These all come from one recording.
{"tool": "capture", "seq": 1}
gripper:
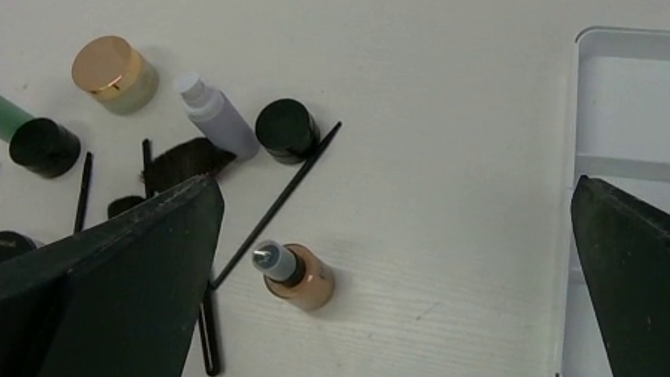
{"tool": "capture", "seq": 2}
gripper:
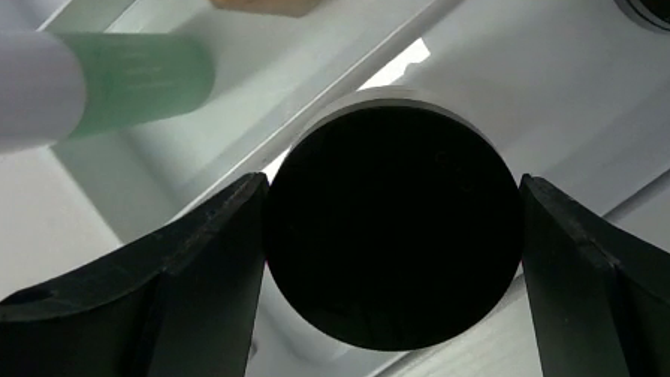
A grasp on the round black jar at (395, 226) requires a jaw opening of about six centimetres.
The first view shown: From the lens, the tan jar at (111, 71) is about forty-nine centimetres away.
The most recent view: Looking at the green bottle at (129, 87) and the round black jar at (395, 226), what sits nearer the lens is the round black jar.
